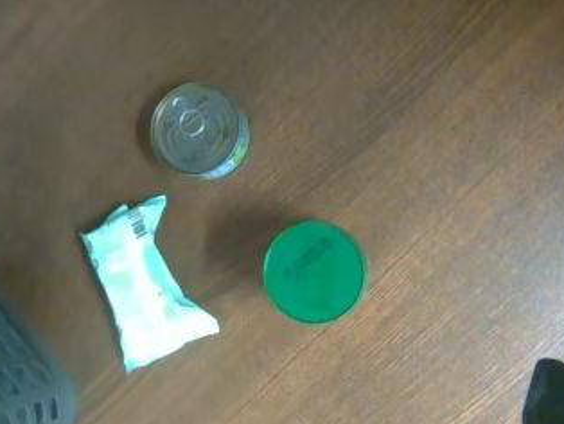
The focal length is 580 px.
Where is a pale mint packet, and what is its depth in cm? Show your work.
Pixel: (160, 320)
Edge pixels: (116, 211), (174, 351)
Size in pixels = √((174 - 116)² + (351 - 211)²) = 152 px
Actual size ≈ 12.0 cm
Distance = focal length · actual size / size in pixels = 580 · 12.0 / 152 = 45.8 cm
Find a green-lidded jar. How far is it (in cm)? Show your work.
Pixel: (317, 259)
Edge pixels: (264, 272), (367, 272)
Size in pixels = 367 - 264 = 103 px
Actual size ≈ 6.5 cm
Distance = focal length · actual size / size in pixels = 580 · 6.5 / 103 = 36.6 cm
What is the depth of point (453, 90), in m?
0.448
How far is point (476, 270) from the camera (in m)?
0.426
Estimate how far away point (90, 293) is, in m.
0.504
